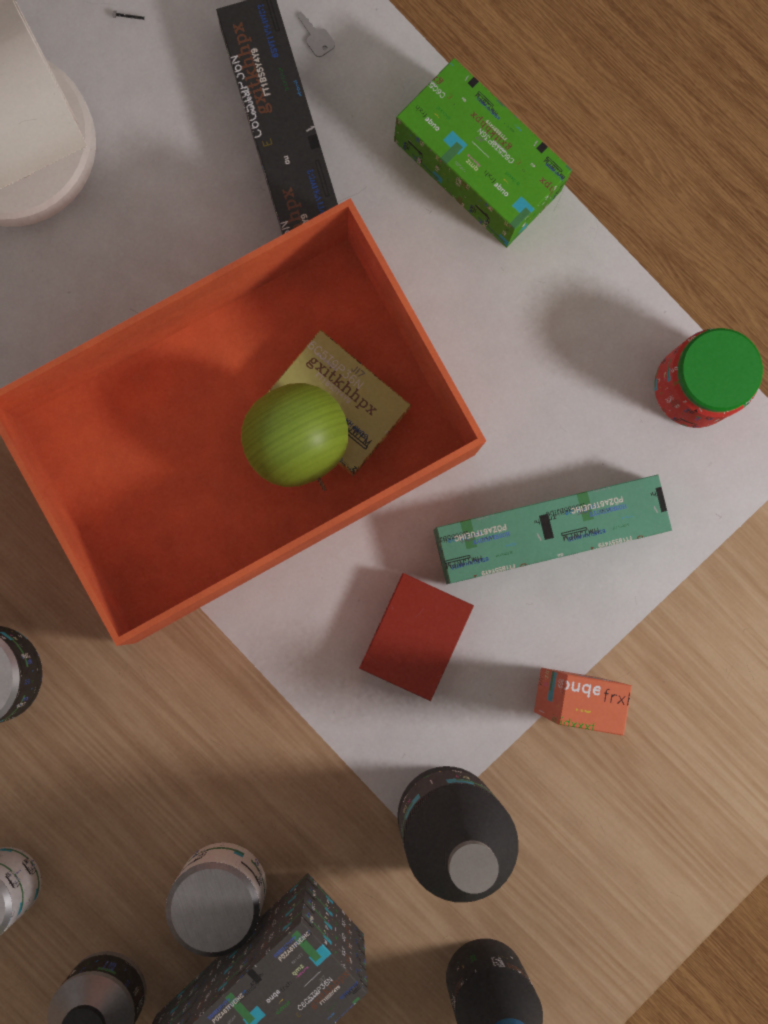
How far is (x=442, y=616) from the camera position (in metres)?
1.410

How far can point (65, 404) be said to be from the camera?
4.730ft

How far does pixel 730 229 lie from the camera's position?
2355 mm

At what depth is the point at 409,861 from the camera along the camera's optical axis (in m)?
1.244

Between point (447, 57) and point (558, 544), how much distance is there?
113.4 cm

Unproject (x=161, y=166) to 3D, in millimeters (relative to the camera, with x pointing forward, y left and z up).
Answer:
(1457, 174, 270)

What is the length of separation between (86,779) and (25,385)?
312 millimetres

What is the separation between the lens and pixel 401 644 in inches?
55.43

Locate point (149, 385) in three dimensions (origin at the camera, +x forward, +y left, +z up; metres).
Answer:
(1.444, 0.182, 0.098)

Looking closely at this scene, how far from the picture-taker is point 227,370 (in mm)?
1446

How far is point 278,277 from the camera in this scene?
1451 mm

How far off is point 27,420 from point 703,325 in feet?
3.755

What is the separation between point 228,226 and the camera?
1.455 metres

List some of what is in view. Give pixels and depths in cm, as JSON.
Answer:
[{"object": "bottle", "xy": [456, 835], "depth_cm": 118.8}, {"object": "can", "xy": [216, 900], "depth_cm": 130.6}]

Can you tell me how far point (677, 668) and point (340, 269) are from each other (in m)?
0.406
